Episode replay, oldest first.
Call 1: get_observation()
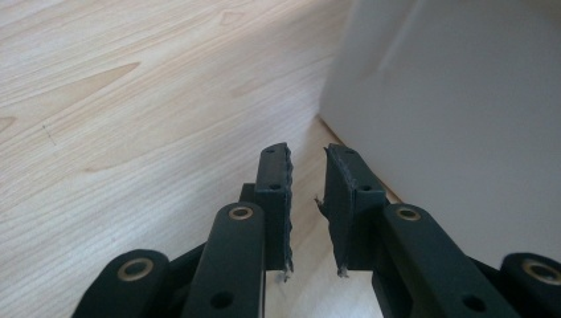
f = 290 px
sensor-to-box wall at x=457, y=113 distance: 107 mm
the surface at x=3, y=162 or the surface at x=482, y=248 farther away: the surface at x=3, y=162
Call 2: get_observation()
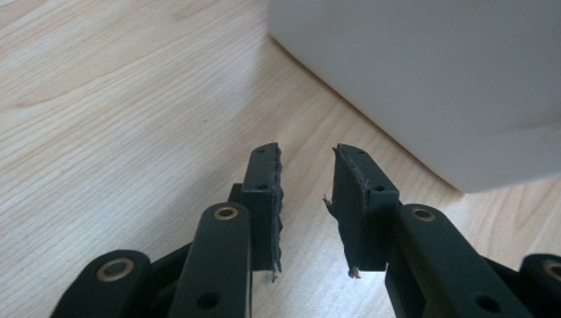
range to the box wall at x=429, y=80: 119 mm
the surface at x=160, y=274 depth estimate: 66 mm
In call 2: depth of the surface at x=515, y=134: 110 mm
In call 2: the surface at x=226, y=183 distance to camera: 141 mm
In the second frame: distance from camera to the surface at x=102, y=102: 144 mm
